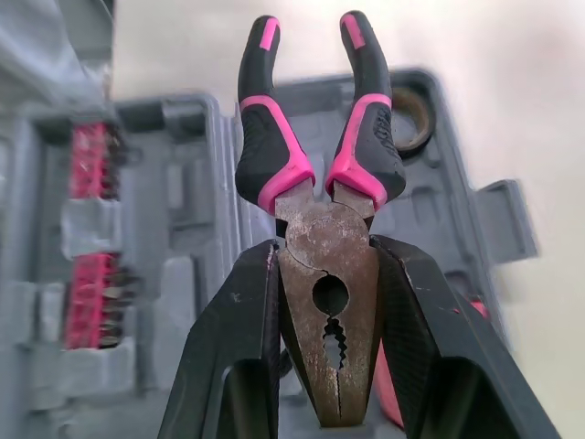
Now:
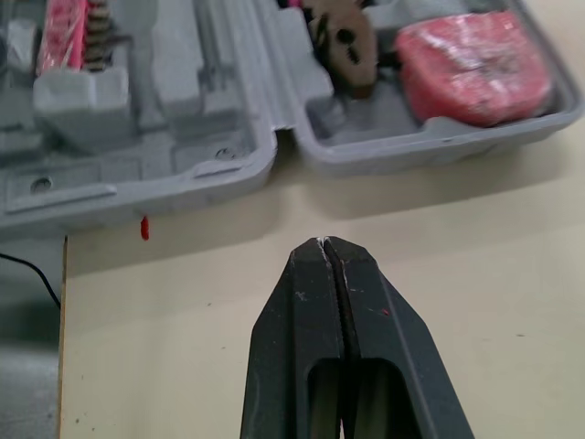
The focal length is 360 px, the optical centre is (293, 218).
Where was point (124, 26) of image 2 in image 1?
[135, 279]
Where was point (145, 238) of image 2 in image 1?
out of view
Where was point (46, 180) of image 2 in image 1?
out of view
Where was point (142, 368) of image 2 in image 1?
out of view
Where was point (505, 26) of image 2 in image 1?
hidden
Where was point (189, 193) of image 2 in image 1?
out of view
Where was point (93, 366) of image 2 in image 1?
out of view
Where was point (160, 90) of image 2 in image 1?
[157, 374]
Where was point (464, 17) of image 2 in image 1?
hidden
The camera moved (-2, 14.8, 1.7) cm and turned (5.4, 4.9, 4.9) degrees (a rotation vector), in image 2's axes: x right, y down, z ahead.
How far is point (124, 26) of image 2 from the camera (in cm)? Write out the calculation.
Match in image 1: (135, 279)
Lens distortion: small
Without the rotation = (135, 279) rotated by (-5.4, -4.9, -4.9) degrees = (100, 334)
Parallax in y = 334 - 26 = 308 px
Pixels from centre = 334 - 218 = 116 px
Depth = (focal length * move down - pixels from centre * move ahead) / parallax = (360 * 14.8 - 116 * 1.7) / 308 = (5328 - 197.2) / 308 = 5130.8 / 308 = 16.7 cm
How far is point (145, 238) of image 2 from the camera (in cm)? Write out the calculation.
Match in image 1: out of view, so can't triangulate
Estimated depth ≈ 13.1 cm
